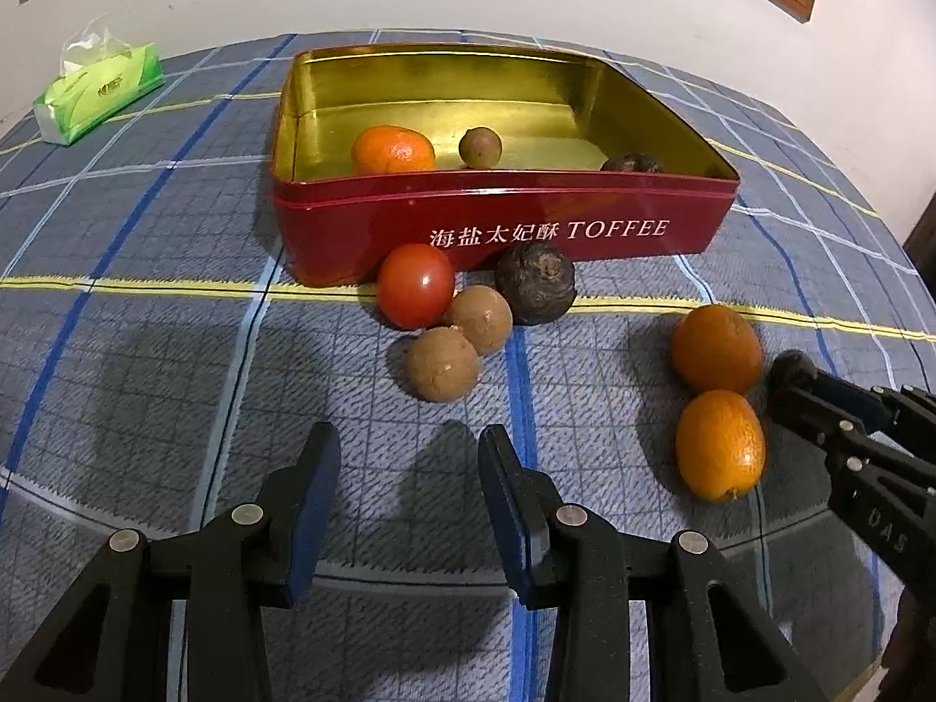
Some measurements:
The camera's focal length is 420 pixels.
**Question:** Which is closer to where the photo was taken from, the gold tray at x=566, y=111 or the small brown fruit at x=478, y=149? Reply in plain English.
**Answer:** Closer: the small brown fruit

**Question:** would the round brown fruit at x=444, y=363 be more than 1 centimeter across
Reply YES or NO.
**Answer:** YES

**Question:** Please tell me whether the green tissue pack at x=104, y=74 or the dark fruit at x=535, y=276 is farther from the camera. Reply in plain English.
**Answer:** The green tissue pack, it's more distant.

